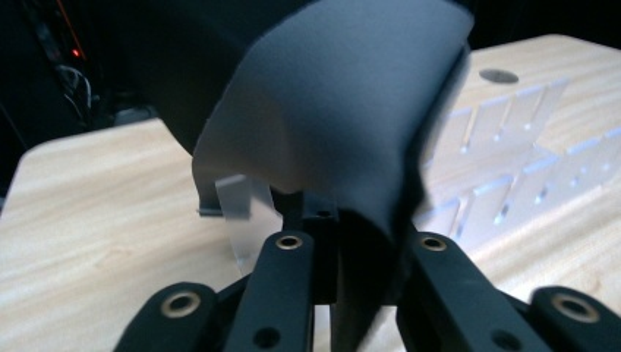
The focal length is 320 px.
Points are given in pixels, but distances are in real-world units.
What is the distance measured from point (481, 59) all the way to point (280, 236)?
1.699 feet

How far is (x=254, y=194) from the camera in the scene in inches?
6.50

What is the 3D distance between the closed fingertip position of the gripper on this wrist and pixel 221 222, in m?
0.144

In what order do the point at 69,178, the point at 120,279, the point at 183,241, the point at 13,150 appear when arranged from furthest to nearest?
1. the point at 13,150
2. the point at 69,178
3. the point at 183,241
4. the point at 120,279

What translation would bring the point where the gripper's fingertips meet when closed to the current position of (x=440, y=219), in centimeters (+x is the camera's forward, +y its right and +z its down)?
(4.3, 5.4, 1.4)

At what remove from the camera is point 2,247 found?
0.707 feet

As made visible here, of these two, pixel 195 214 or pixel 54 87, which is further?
pixel 54 87

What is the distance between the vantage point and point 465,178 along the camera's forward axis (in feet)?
0.859

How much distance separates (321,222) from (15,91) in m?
1.315

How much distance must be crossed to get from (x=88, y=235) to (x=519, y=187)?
0.921ft

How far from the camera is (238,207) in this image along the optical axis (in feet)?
0.552

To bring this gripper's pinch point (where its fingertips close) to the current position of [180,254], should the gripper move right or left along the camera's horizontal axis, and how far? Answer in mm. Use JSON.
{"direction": "left", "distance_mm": 96}

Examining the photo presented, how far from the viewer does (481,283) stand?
0.059 meters

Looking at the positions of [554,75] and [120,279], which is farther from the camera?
[554,75]

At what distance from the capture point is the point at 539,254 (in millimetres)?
210

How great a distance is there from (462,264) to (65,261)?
0.794ft

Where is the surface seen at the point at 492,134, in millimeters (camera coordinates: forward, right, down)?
(255, 147, -34)

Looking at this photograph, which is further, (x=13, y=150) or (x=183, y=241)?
(x=13, y=150)

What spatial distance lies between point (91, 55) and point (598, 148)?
1.707m

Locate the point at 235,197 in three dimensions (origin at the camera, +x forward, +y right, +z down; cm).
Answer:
(16.3, -3.9, 1.1)

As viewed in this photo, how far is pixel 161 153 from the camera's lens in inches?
11.73

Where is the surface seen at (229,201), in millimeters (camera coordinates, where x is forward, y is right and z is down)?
(164, -42, 13)

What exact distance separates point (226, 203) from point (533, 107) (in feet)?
0.843

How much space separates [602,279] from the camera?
0.642 ft

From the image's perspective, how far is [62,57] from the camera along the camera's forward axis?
4.206 feet

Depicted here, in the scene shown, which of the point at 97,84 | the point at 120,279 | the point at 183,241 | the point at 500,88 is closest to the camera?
the point at 120,279

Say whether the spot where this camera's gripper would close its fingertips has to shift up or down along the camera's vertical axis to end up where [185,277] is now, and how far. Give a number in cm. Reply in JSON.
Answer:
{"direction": "down", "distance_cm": 5.6}
